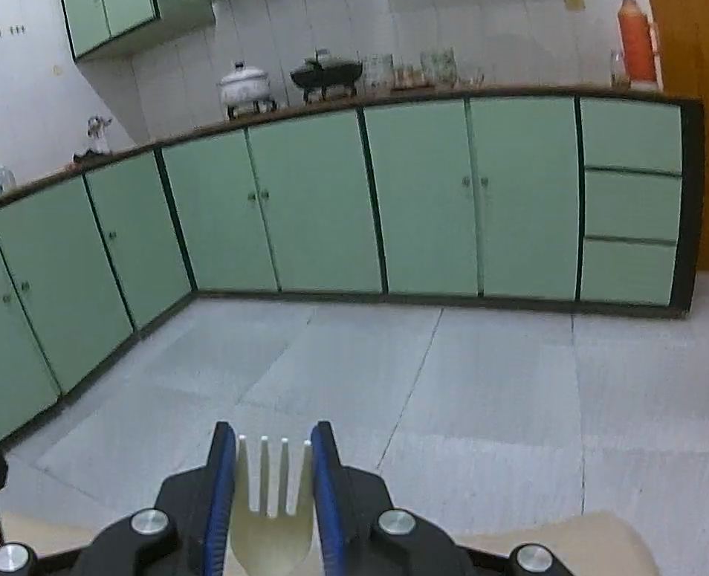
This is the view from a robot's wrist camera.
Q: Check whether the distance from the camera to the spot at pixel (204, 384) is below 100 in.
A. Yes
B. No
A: A
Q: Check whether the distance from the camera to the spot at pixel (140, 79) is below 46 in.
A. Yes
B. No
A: B
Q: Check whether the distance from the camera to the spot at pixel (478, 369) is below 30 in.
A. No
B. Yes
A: A
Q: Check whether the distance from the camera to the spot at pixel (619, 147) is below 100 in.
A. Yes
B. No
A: A
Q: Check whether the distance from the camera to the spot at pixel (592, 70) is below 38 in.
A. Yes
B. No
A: B
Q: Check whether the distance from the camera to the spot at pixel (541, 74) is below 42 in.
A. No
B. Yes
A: A
